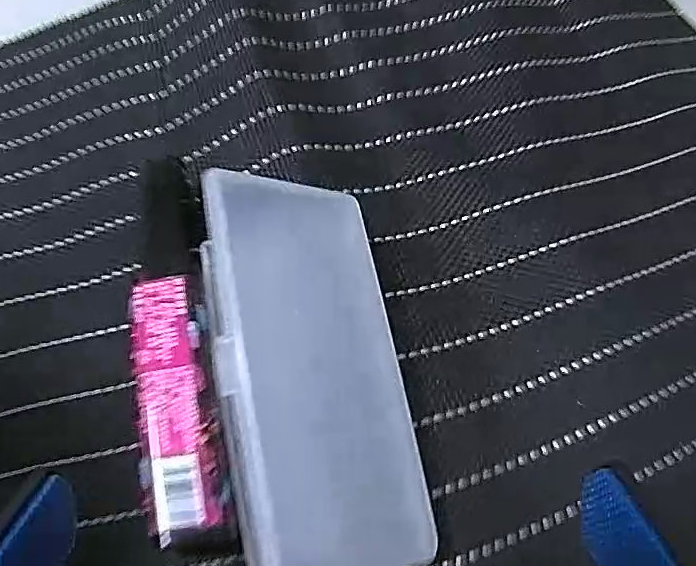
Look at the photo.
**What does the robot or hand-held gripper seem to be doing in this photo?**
It seems to be reaching toward some small items lying on a dark cloth, perhaps to pick one up.

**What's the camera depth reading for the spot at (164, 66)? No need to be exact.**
Seen from the camera, the spot at (164, 66) lies at a depth of 25 cm.

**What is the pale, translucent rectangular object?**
It looks like a slim plastic case with a clasp on its side.

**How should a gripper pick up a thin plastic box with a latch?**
Grip its sides gently, avoiding the latch.

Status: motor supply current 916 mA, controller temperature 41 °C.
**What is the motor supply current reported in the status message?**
916 mA

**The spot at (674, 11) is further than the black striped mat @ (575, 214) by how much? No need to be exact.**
In this image, the spot at (674, 11) is behind the black striped mat @ (575, 214) by roughly 6 cm.

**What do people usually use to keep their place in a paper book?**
A bookmark

